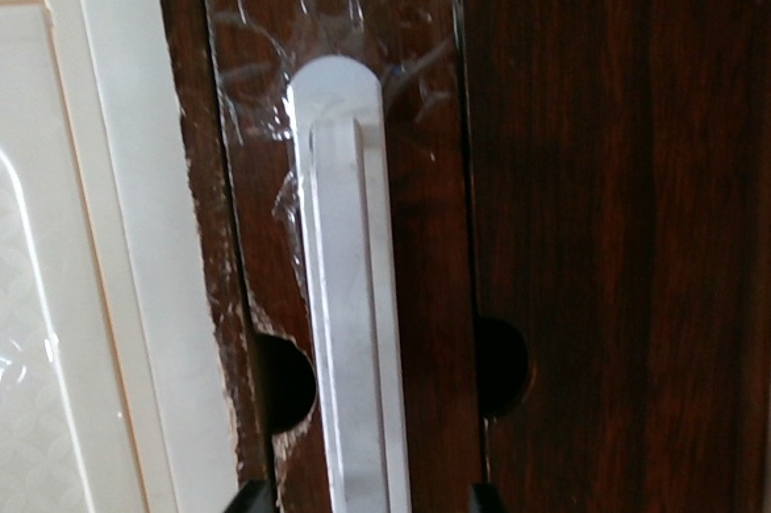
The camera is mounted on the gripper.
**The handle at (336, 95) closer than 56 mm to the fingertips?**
no

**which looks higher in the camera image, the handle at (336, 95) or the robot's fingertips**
the handle at (336, 95)

